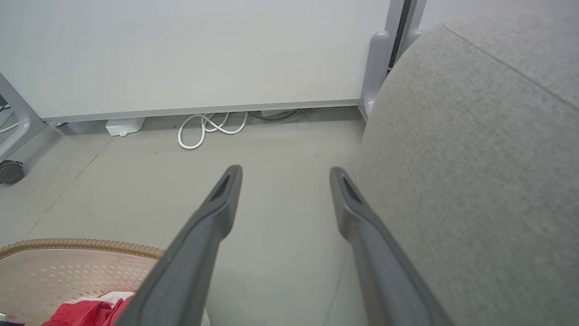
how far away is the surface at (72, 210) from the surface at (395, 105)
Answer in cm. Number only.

66.1

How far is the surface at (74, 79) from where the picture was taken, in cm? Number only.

53.2

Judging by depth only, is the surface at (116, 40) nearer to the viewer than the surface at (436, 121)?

No

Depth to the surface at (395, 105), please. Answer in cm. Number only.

21.7

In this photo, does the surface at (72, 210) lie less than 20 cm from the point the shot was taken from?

No

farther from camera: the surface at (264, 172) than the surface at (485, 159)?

Yes

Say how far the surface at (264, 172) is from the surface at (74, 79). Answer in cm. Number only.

53.4

